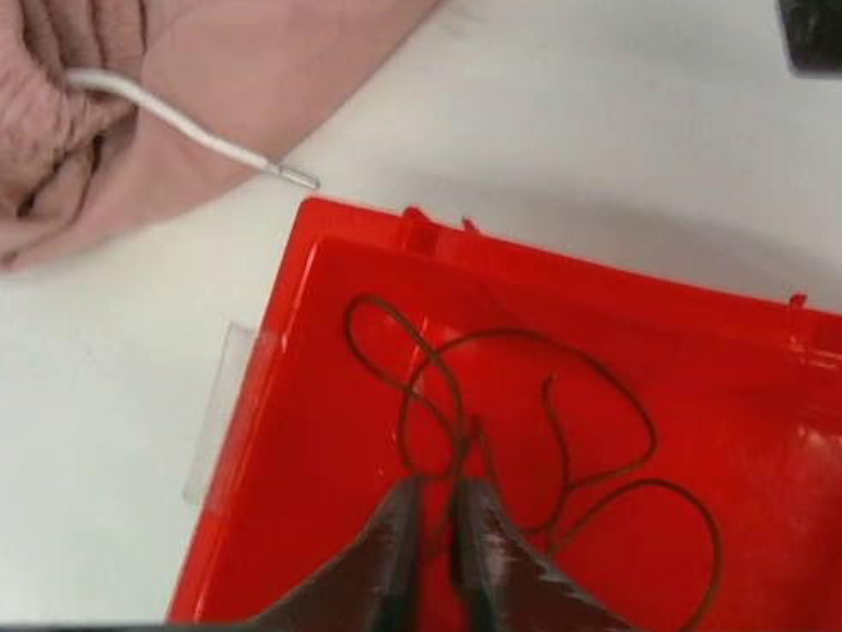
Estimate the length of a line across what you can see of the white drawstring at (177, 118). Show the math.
True span ≈ 9.0 cm
Opposite edges: (71, 69), (321, 185)
Span in the image = sqrt((321 - 71)^2 + (185 - 69)^2) = 276 px
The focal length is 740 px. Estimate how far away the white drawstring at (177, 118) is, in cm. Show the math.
Distance from the camera = focal length * true span / span in the image = 740 * 9.0 / 276 = 24.1 cm
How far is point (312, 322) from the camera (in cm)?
18.2
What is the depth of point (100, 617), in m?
0.287
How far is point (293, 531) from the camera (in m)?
0.199
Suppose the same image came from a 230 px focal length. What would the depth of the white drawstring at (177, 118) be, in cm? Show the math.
Distance from the camera = focal length * true span / span in the image = 230 * 9.0 / 276 = 7.5 cm
